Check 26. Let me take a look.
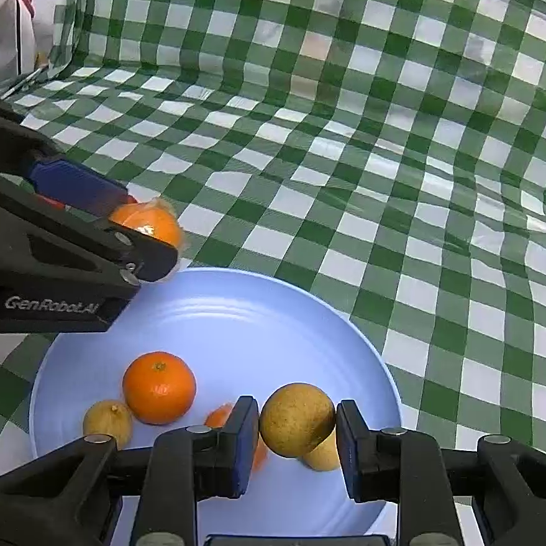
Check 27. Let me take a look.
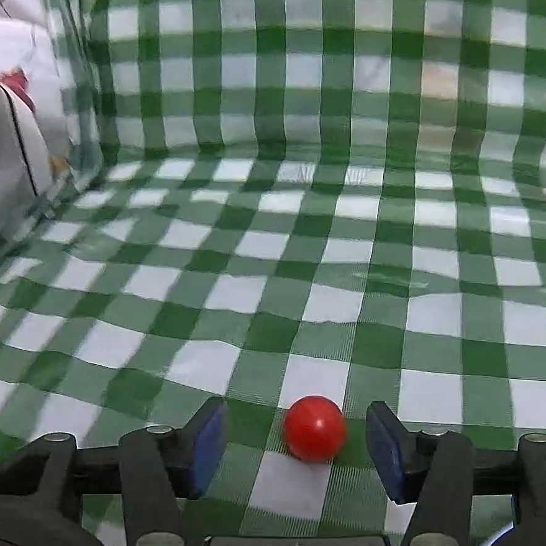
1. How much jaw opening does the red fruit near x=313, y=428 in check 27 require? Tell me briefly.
Best guess: 3.0 centimeters.
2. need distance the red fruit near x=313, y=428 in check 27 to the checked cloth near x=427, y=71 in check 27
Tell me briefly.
Roughly 32.8 centimeters.
